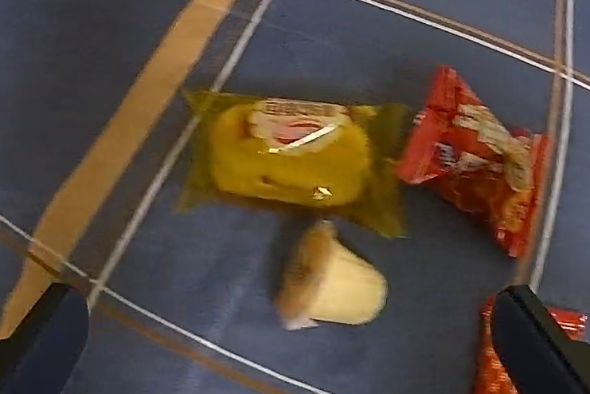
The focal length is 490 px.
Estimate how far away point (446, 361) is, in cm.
21.1
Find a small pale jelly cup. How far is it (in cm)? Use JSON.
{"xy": [333, 281], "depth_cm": 19.2}
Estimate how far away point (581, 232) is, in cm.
23.9
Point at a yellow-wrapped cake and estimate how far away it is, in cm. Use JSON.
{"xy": [289, 157], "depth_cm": 21.1}
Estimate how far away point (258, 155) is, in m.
0.211
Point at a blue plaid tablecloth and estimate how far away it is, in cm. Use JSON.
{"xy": [50, 49], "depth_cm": 28.8}
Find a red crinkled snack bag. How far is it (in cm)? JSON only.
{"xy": [476, 157], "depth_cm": 21.1}
